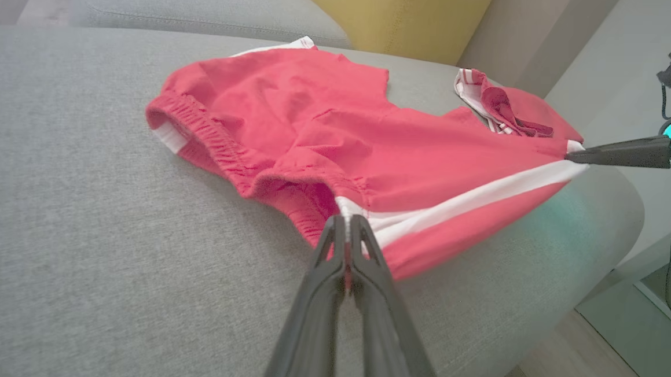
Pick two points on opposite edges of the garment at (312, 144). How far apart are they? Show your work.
Physical size ≈ 24.8 cm
Endpoints: (162, 88), (513, 220)
Size in the image = √((513 − 162)² + (220 − 88)²) = 375 px
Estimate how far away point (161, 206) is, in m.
0.17
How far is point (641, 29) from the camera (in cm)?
67.9
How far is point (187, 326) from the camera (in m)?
0.14
